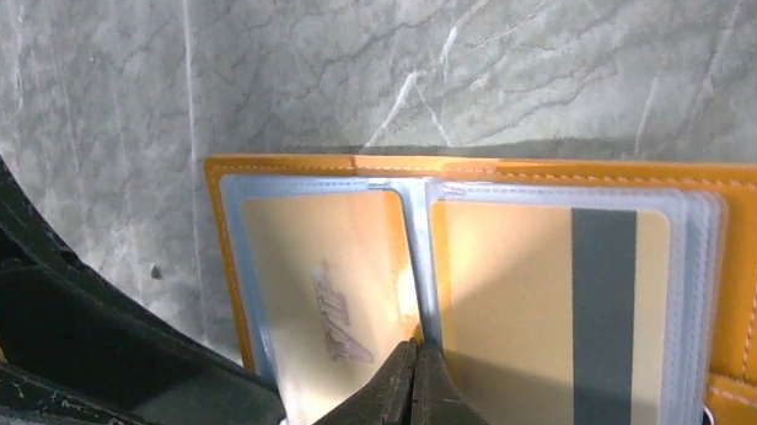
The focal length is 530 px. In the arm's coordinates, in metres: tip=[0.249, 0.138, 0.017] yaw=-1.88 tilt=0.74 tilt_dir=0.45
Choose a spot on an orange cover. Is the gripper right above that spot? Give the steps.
Orange cover: pixel (753, 240)
Where the gripper would land: (431, 344)
Offset right in the picture ≈ 0.075 m
Offset up in the picture ≈ 0.043 m
Picture right, in the arm's axes = (cos(yaw), sin(yaw)) = (cos(-1.88), sin(-1.88)) = (-0.304, -0.953)
Picture up, in the arm's axes = (-sin(yaw), cos(yaw)) = (0.953, -0.304)
Move = offset right × picture right + offset up × picture up = 0.075 × (-0.304, -0.953) + 0.043 × (0.953, -0.304) = (0.018, -0.085) m
New position = tip + move = (0.249, 0.138) + (0.018, -0.085) = (0.267, 0.053) m
Distance to move = √(0.018² + (-0.085)²) = 0.087 m
Lined up (within 0.02 m)? 0.087 ≥ 0.02, so no
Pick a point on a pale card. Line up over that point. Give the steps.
Pale card: pixel (326, 290)
Where the gripper would land: (431, 344)
Offset right in the picture ≈ -0.029 m
Offset up in the picture ≈ 0.015 m
Picture right, in the arm's axes = (cos(yaw), sin(yaw)) = (cos(-1.88), sin(-1.88)) = (-0.304, -0.953)
Picture up, in the arm's axes = (-sin(yaw), cos(yaw)) = (0.953, -0.304)
Move = offset right × picture right + offset up × picture up = -0.029 × (-0.304, -0.953) + 0.015 × (0.953, -0.304) = (0.023, 0.023) m
New position = tip + move = (0.249, 0.138) + (0.023, 0.023) = (0.272, 0.161) m
Distance to move = √(0.023² + 0.023²) = 0.033 m
Already lined up (within 0.02 m)? 0.033 ≥ 0.02, so no
